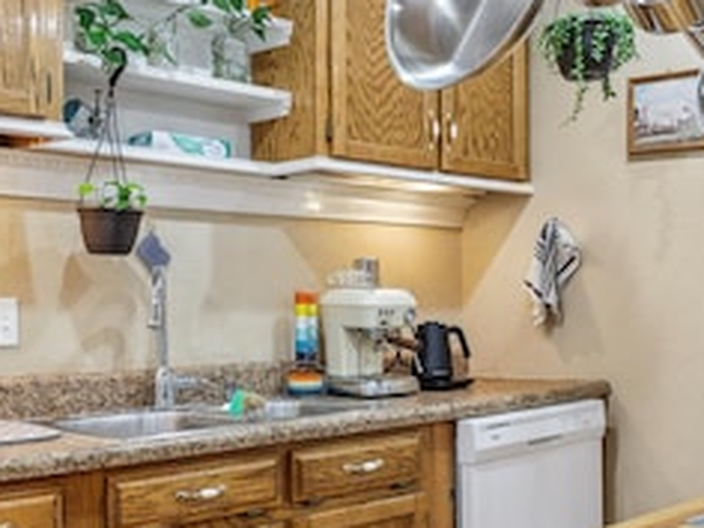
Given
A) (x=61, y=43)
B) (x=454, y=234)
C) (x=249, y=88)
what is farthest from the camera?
(x=454, y=234)

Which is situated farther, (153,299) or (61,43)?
(153,299)

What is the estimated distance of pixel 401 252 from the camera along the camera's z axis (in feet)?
11.6

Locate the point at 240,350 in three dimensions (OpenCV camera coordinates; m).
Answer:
(-0.33, 0.27, 3.11)

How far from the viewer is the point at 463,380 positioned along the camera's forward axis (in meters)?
3.22

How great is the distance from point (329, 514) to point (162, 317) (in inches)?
30.2

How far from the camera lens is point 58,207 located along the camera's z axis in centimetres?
277

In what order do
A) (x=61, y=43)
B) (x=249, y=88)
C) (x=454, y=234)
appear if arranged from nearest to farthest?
(x=61, y=43), (x=249, y=88), (x=454, y=234)

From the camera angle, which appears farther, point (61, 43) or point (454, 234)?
point (454, 234)

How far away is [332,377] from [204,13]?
3.51 feet

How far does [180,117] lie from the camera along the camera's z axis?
2.98 metres

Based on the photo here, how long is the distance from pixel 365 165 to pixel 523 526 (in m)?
1.15

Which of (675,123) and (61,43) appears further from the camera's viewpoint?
(675,123)

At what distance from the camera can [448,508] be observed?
275 cm

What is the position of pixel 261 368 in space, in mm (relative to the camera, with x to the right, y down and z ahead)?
(-266, 320, 3106)

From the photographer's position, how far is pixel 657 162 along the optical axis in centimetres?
316

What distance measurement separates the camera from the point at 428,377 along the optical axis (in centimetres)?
309

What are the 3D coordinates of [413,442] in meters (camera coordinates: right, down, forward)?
(0.17, 0.48, 2.66)

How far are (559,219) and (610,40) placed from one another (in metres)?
0.68

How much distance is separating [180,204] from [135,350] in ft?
1.42

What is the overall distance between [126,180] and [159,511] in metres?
1.02

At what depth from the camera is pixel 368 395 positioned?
9.59 feet

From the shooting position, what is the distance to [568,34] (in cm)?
303
